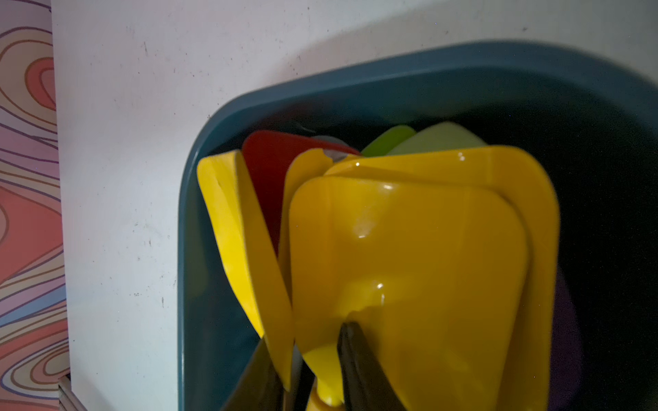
If I'm the end effector, what's the offset to the storage box at x=189, y=249 from my fingertips? Tell me briefly.

Roughly 6.9 cm to the left, 1.4 cm up and 3.6 cm forward.

